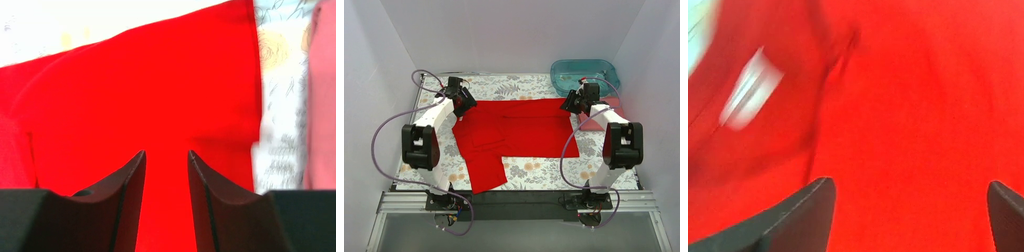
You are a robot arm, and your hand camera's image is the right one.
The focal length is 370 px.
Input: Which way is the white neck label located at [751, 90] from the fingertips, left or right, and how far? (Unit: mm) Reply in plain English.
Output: Estimate: 79mm left.
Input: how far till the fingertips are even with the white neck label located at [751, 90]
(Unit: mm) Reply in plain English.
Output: 55mm or so.
